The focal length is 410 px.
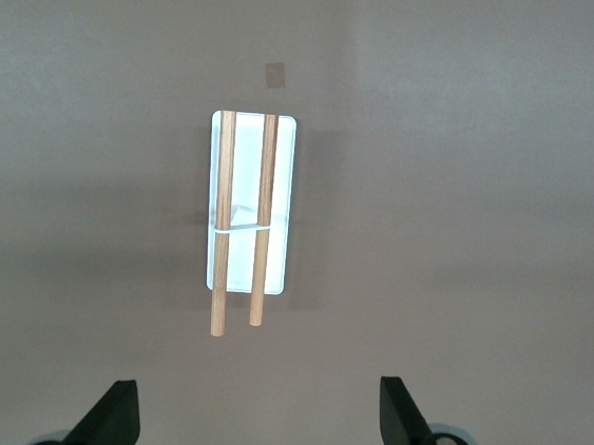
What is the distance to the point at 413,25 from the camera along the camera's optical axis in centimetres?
50.3

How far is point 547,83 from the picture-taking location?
52.6 centimetres

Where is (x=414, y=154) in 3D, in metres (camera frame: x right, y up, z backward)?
(0.152, 0.089, -0.538)

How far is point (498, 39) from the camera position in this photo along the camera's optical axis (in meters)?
0.511

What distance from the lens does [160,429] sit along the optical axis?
2.025 feet

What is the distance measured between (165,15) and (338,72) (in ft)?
0.718

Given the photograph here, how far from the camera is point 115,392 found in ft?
0.449

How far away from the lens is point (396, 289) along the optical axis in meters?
0.580

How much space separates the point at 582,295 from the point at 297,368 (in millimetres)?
429

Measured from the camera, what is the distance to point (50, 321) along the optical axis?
0.567 metres

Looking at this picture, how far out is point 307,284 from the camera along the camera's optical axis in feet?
1.881

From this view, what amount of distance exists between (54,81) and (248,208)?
0.937 feet

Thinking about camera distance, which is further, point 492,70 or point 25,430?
point 25,430

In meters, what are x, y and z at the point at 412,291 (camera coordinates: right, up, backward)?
(0.163, -0.098, -0.582)

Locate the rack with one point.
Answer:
(247, 221)

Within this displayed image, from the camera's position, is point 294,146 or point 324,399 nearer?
point 294,146

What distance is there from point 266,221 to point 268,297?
0.169 m
